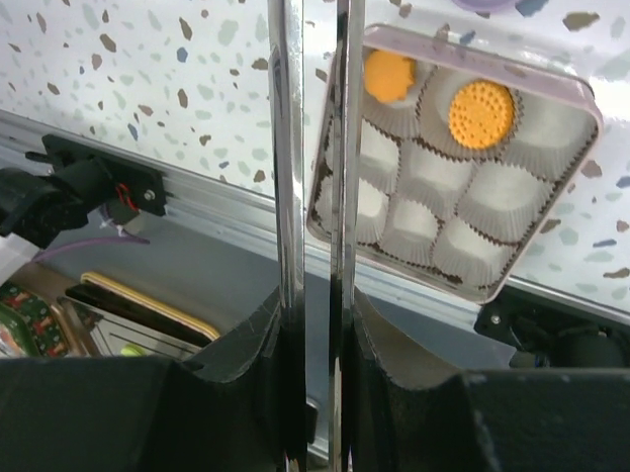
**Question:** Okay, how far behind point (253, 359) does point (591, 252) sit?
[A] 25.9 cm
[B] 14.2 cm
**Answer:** A

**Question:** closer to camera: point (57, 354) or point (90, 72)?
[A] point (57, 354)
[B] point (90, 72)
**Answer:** B

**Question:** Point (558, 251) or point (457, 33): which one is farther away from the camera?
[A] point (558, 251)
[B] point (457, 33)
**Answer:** A

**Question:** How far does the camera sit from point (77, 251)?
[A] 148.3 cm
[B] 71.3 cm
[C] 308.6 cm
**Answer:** B

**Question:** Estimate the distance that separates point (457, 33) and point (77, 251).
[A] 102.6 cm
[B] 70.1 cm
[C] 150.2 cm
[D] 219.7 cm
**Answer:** B

